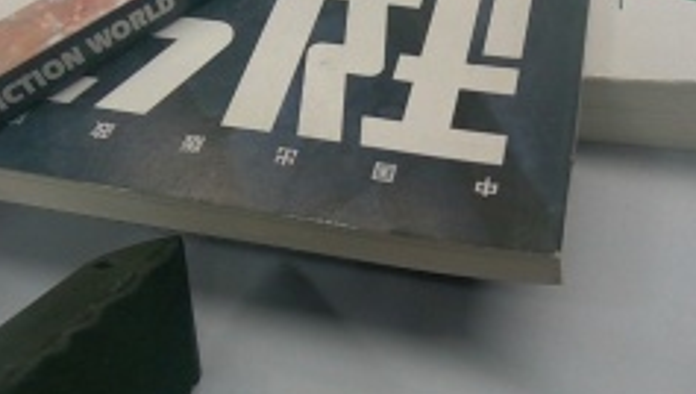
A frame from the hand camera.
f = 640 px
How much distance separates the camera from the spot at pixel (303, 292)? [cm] 10.6 cm
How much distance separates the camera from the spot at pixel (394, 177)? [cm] 8.4 cm
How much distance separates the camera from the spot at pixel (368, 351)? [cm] 9.9 cm
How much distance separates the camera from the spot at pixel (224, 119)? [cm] 9.3 cm
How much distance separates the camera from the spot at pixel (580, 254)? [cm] 10.2 cm
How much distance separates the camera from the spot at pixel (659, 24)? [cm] 10.1 cm
